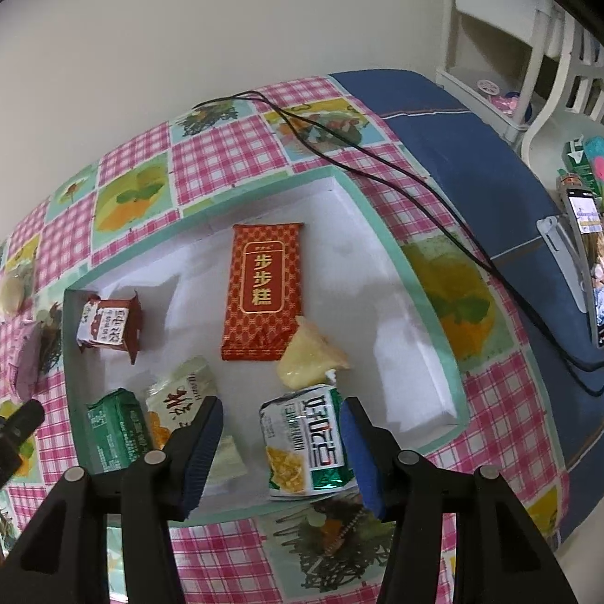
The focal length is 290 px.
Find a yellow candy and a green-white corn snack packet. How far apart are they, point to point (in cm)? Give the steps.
Yellow candy: pixel (311, 356), depth: about 16.6 cm
Green-white corn snack packet: pixel (306, 446), depth: about 15.5 cm
Difference across the image: about 5.2 cm
Depth difference = 16.6 - 15.5 = 1.1 cm
Total distance = sqrt(difference across the image^2 + depth difference^2) = sqrt(5.2^2 + 1.1^2) = 5.3 cm
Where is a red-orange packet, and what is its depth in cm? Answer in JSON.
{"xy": [262, 293], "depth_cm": 21.1}
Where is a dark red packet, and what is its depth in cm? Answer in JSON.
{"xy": [111, 325], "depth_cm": 21.2}
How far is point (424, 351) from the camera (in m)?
0.19
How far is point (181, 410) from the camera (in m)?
0.18
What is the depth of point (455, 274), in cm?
20.3
